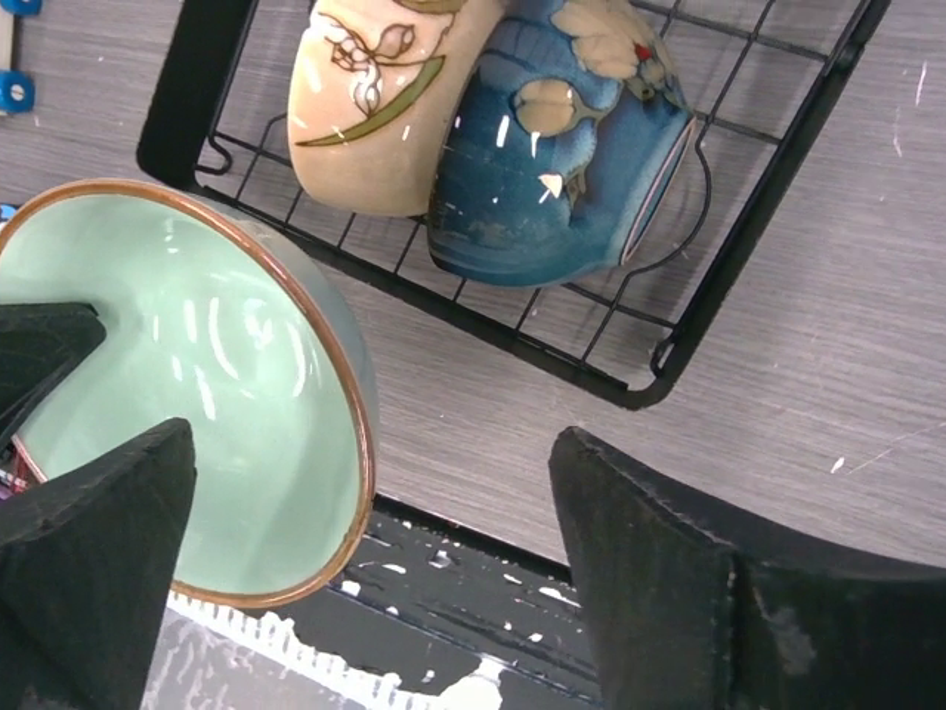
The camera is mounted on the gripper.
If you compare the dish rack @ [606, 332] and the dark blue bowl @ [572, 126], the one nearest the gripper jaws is the dark blue bowl.
